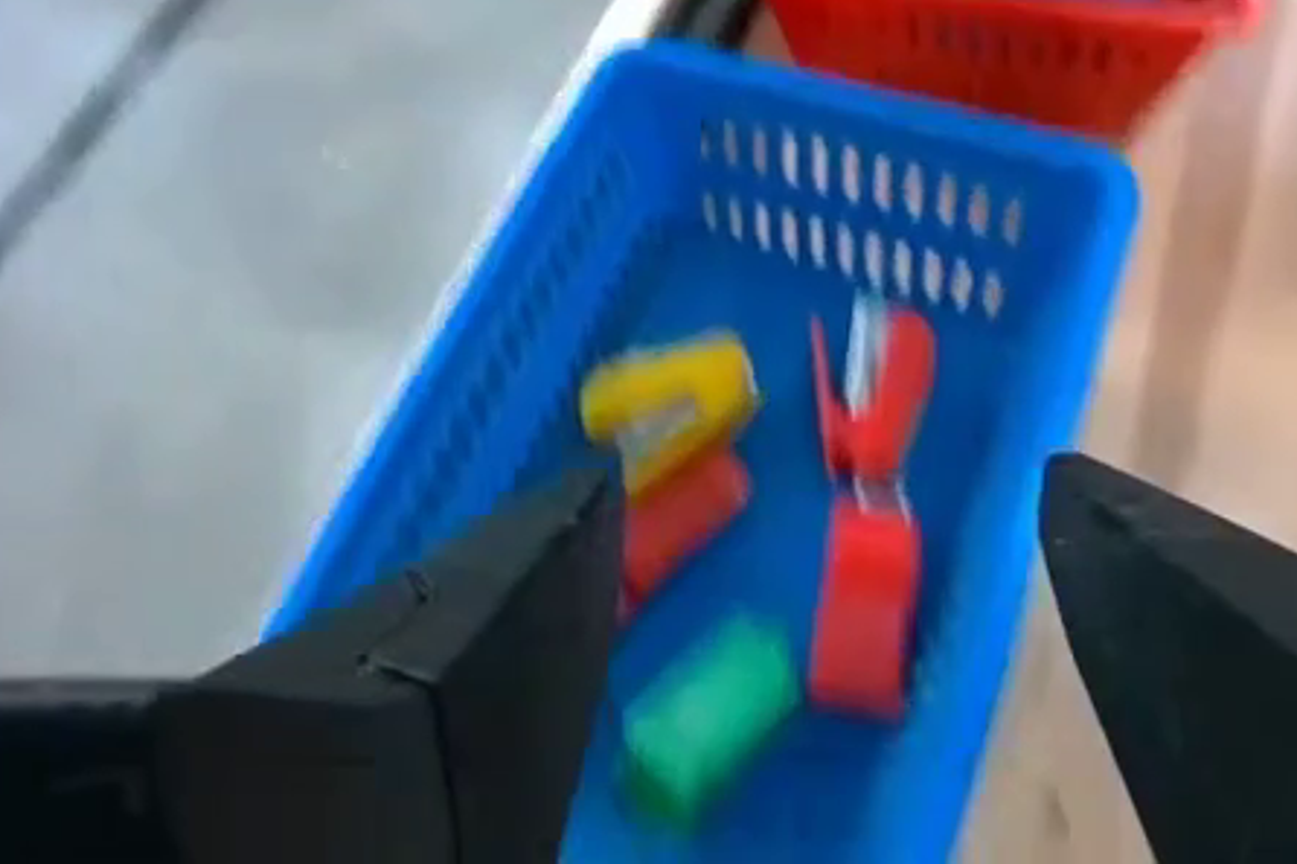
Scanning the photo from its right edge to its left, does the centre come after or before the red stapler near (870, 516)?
After
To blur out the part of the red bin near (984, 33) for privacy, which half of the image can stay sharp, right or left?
Left
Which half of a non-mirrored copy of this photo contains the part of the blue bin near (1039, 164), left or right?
Right
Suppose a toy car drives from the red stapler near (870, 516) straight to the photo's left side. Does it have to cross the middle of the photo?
Yes
